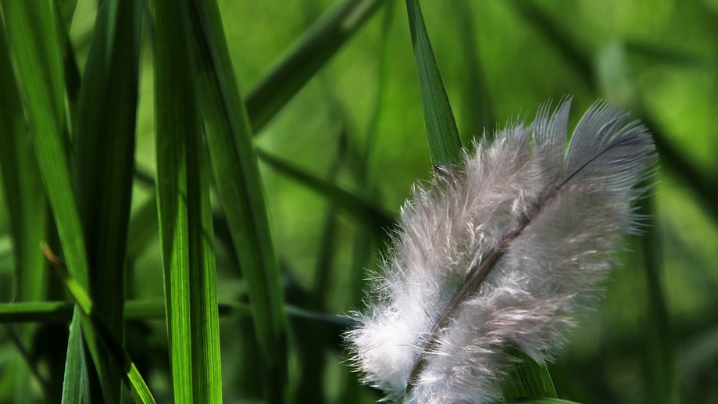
1. i need the depth for the spot at (x=315, y=50)
I need it in millimetres. No need to be exact. Just the number.
188
2. What is the depth value of the grass blade at (x=186, y=249), in millimetres? No need to be exact. Just the number.
146
3. Tell me how far into the scene the feather at (x=500, y=261) sits, measured from the camera. I need it in millimetres. No need to be exact. Just the number.
137
4. Where along the depth axis is the spot at (x=538, y=174), counting from the camera, in millimetres? No need to be exact. Just the number.
134
5. Give me the direct distance from the feather at (x=500, y=261) to the grass blade at (x=186, y=249). I need it in millimetres. No need to be exact. Just the number.
43
6. farther from camera: the spot at (x=479, y=383) or the spot at (x=27, y=283)?
spot at (x=27, y=283)
7. What is the Euclidean distance between the spot at (x=27, y=283) and the spot at (x=315, y=50), in millimetres? No need to be exact. Just the number.
63
